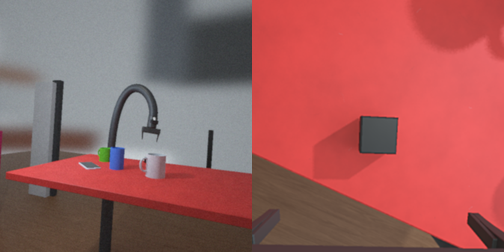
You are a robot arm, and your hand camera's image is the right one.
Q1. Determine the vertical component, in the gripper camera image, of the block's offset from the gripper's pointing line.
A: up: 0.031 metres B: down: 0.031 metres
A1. A

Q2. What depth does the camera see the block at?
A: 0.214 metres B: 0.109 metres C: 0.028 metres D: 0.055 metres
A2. A

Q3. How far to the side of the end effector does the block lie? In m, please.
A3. Right: 0.004 metres.

